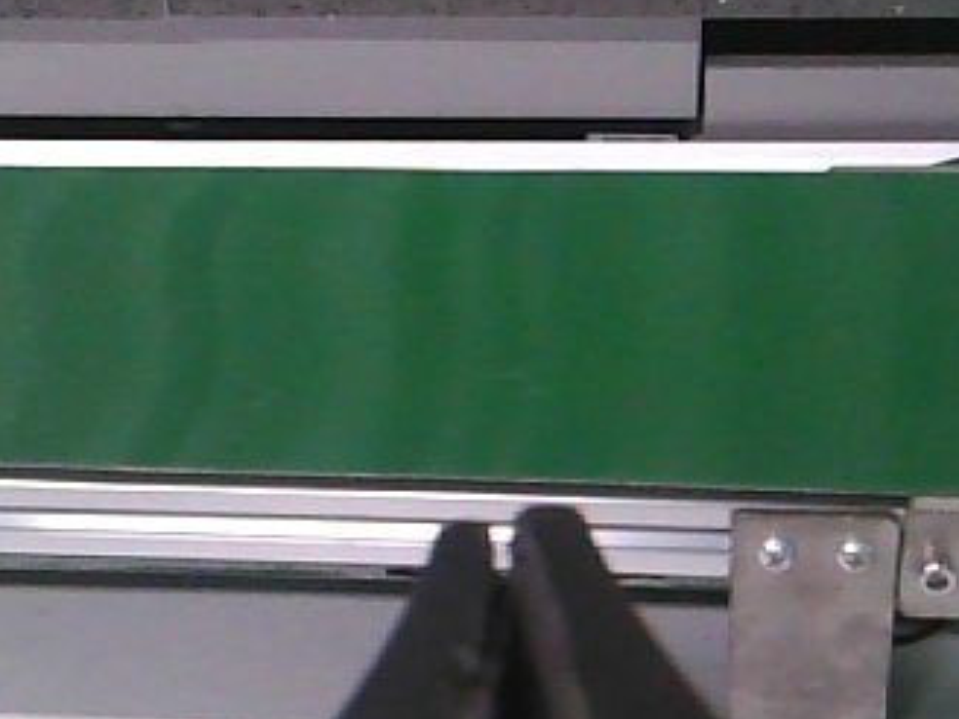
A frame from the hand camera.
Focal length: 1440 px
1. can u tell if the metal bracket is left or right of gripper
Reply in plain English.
From the hand's current position, the metal bracket is to the right.
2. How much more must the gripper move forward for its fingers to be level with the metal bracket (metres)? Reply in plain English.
Measured along the approach axis, the fingertips are short of the metal bracket by 0.157m.
